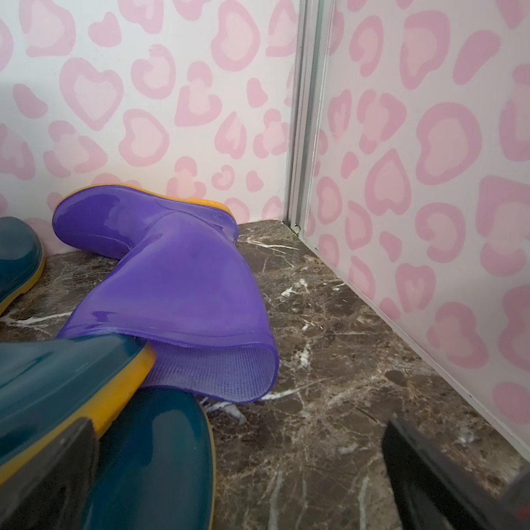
how far left-right is the purple rain boot relative to the hand
Use centimeters. Left: 4.6 centimeters
How far forward, along the gripper's axis, is the purple rain boot from the tips of the jaws? Use centimeters. 13.5 centimeters
